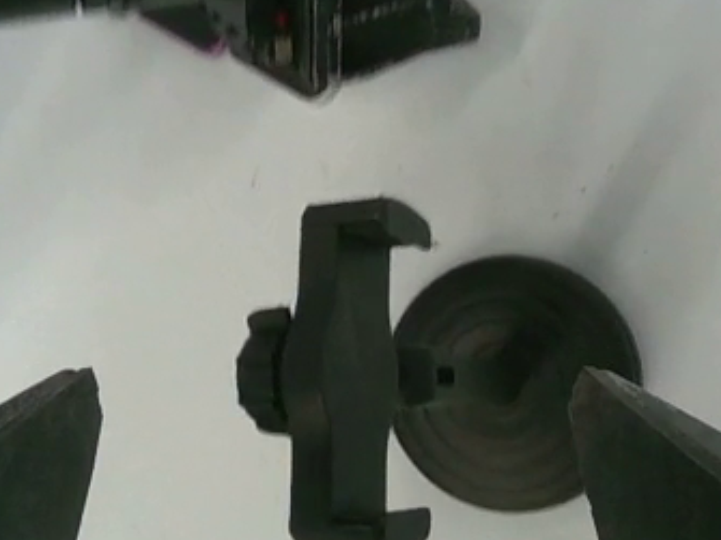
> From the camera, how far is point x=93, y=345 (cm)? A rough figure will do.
around 47 centimetres
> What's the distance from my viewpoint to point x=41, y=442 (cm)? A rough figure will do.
around 12 centimetres
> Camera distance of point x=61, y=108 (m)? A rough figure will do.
around 0.50 metres
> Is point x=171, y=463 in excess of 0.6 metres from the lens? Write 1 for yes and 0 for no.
0
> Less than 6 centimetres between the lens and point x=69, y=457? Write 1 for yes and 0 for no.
0
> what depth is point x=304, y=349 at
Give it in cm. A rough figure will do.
around 19 centimetres
